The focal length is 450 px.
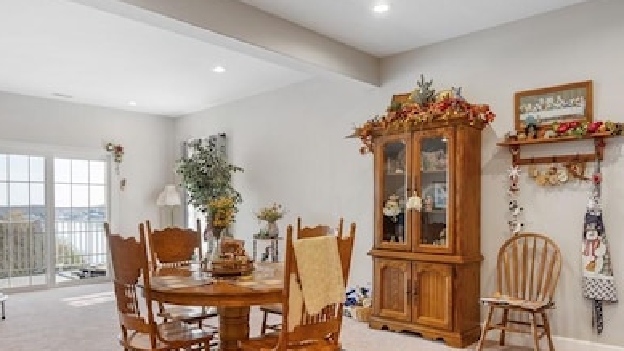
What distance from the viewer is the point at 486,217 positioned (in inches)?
153

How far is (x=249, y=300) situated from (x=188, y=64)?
10.8 feet

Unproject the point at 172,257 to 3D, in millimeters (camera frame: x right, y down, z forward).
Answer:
(-1042, 610, 3260)

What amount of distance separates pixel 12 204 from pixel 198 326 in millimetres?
4450

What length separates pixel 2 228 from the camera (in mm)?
5592

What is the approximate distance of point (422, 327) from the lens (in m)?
3.69

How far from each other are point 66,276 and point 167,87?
10.1ft

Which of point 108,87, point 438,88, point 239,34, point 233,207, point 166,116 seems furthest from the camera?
point 166,116

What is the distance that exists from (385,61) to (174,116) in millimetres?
4007

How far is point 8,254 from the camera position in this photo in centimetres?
560

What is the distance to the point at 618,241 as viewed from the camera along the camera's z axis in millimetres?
3270

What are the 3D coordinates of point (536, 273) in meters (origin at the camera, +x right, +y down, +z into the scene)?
(1.76, 0.78, 3.59)

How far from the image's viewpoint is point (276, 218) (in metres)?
5.31

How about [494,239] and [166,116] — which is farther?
[166,116]

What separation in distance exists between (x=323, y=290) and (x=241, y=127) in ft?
14.1

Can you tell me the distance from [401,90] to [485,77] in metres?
0.79

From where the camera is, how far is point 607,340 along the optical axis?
327 cm

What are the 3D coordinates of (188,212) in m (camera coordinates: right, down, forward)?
(-2.01, 0.60, 7.15)

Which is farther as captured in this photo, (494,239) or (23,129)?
(23,129)

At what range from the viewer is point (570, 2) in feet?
11.5

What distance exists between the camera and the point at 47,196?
602 cm

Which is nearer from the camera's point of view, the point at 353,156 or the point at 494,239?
the point at 494,239

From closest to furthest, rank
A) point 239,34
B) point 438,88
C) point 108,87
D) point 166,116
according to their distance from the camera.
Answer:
point 239,34 → point 438,88 → point 108,87 → point 166,116
